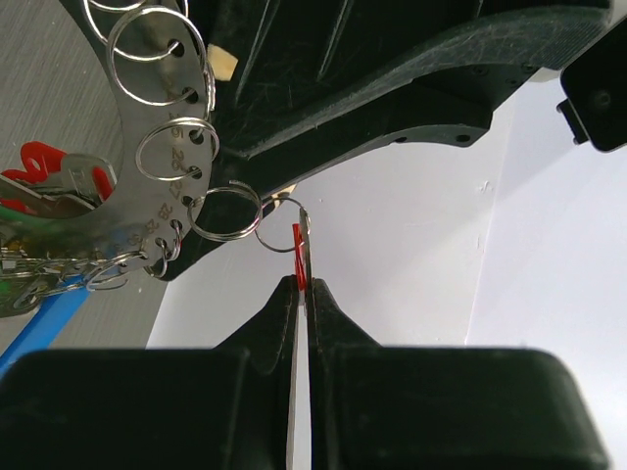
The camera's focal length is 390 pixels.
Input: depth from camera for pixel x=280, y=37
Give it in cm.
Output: Roughly 12 centimeters.
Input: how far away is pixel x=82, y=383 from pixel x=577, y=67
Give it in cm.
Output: That's roughly 20 centimeters.
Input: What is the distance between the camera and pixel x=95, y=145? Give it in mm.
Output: 413 millimeters or so.
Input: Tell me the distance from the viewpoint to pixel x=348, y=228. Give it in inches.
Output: 30 inches or so.
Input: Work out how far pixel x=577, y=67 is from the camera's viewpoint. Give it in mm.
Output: Roughly 160 millimeters.
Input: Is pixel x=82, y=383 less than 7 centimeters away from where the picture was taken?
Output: yes
